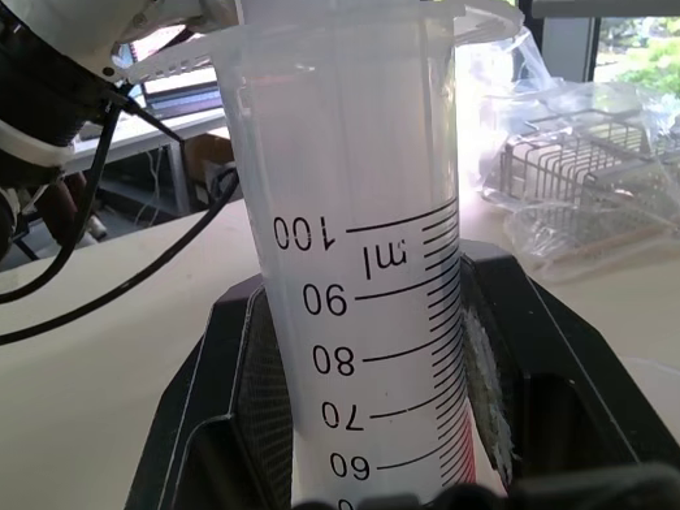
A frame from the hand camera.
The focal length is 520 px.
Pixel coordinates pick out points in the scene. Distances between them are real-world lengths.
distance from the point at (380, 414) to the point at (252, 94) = 0.052m
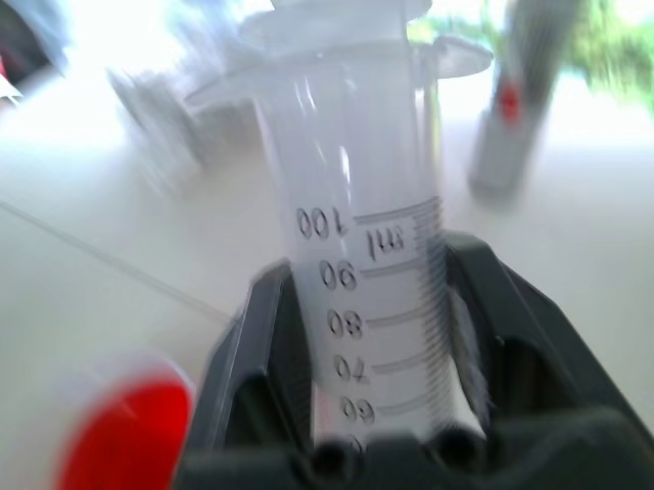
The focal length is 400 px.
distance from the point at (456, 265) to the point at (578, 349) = 0.024m
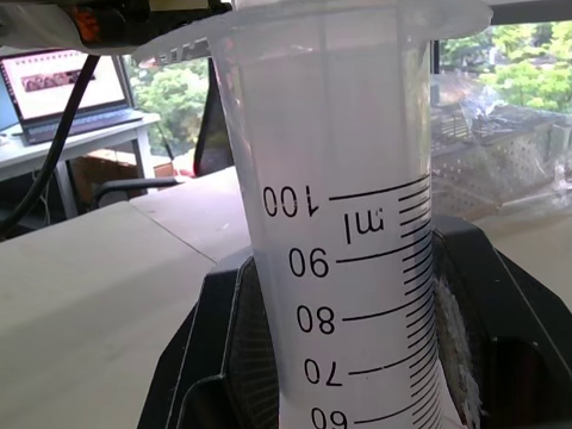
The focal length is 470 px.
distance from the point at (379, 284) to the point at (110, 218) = 0.569m
